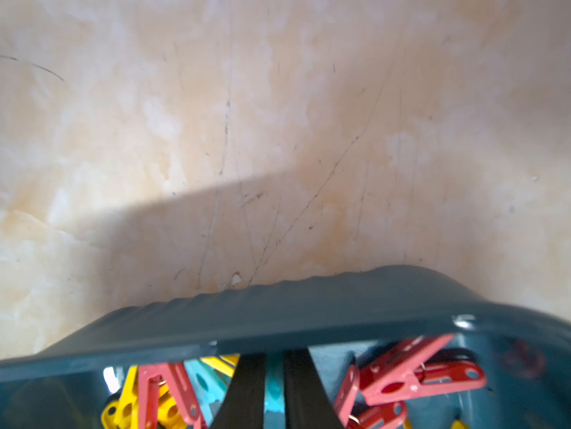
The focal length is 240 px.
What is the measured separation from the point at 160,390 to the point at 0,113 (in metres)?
0.187

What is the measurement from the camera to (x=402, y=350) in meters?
0.123

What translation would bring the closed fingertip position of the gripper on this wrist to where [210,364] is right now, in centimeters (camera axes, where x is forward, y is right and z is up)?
(3.2, -3.5, -2.5)

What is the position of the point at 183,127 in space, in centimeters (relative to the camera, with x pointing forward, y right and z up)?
(12.8, -5.6, 4.5)

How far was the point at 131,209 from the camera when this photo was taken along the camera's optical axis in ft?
0.451

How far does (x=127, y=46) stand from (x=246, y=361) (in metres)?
0.157

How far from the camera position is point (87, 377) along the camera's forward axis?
0.144 meters

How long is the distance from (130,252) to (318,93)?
0.138 meters

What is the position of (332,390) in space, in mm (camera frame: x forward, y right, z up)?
(136, 26, -91)

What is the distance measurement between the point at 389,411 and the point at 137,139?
0.625 feet

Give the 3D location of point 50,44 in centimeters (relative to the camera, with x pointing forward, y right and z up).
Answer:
(12.9, -13.7, 9.2)

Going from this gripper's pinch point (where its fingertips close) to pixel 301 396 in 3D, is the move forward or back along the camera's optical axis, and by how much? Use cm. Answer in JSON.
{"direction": "back", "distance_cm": 3.3}

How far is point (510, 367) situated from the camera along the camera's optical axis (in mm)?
114

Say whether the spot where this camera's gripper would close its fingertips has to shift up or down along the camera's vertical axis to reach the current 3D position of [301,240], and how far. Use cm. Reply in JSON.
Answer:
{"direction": "up", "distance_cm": 3.7}

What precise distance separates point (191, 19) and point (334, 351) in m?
0.180

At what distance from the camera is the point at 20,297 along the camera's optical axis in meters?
0.156

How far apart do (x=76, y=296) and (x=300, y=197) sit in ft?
0.523

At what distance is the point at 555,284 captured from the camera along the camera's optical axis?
4.70 inches

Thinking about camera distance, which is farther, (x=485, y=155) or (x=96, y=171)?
(x=96, y=171)

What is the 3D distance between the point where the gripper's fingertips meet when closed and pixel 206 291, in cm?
6.1

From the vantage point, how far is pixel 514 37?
0.354ft

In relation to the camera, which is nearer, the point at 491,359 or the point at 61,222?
the point at 491,359

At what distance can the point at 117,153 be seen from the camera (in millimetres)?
134

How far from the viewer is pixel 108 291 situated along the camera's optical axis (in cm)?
14.7
